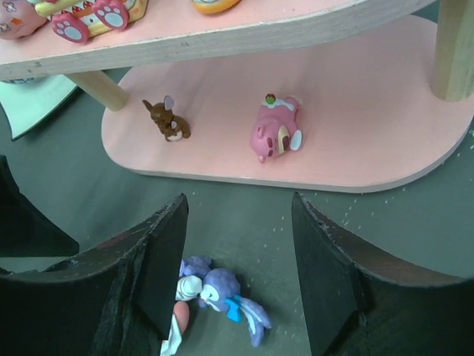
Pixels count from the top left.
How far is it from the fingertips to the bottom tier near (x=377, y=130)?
16.1 cm.

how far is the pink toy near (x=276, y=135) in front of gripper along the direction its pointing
10.2 cm.

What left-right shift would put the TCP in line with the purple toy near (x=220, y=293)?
Left: 1.7 cm.

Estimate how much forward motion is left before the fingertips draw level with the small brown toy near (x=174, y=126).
15.5 cm.

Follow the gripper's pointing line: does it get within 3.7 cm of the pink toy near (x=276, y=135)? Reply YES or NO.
NO.

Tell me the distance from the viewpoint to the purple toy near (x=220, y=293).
25.2 cm.

